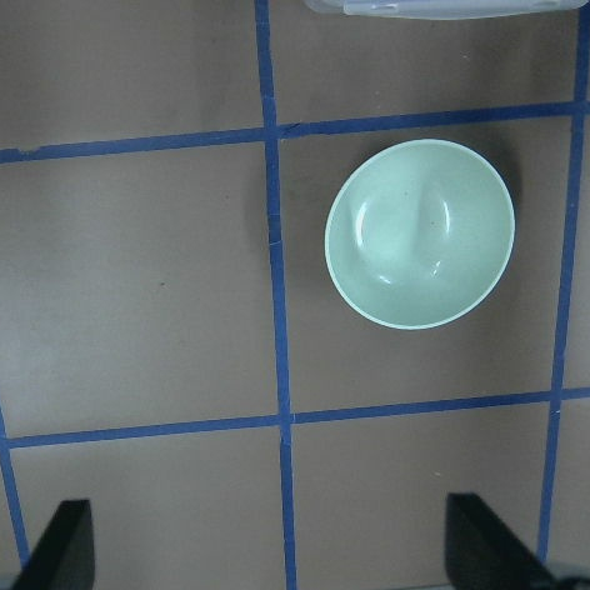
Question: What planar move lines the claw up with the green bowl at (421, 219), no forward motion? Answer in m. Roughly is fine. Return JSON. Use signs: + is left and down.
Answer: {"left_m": -0.14, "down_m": -0.09}

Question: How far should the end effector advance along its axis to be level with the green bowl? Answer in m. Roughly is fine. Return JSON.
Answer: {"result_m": 0.31}

